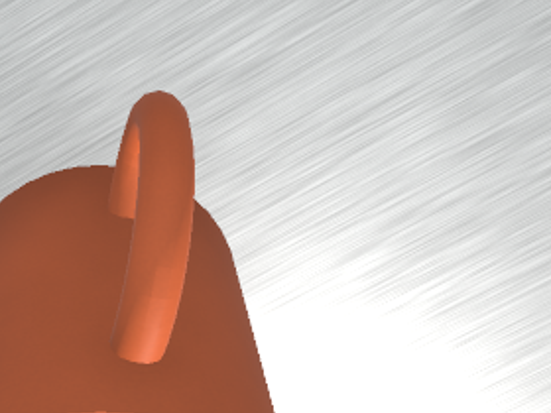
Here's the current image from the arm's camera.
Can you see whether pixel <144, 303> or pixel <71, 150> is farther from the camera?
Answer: The more distant is pixel <71, 150>.
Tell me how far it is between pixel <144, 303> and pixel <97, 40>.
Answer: That's roughly 9.2cm.
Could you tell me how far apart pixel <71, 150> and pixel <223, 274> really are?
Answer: My estimate is 5.2cm.
